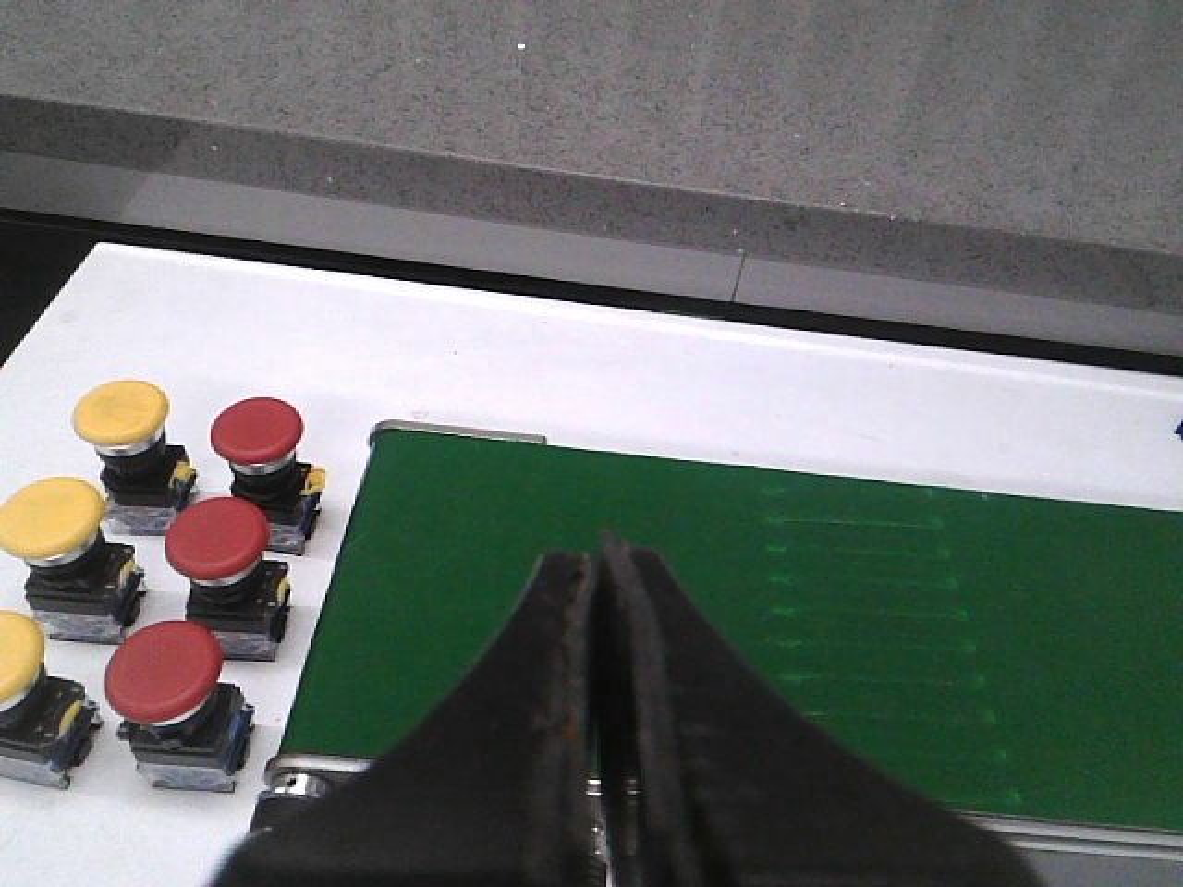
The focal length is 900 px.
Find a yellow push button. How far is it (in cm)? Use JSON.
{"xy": [23, 642], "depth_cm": 32.1}
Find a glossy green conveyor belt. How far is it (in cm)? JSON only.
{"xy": [984, 642], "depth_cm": 36.4}
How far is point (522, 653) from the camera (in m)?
0.087
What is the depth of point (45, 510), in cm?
35.7
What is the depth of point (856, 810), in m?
0.060
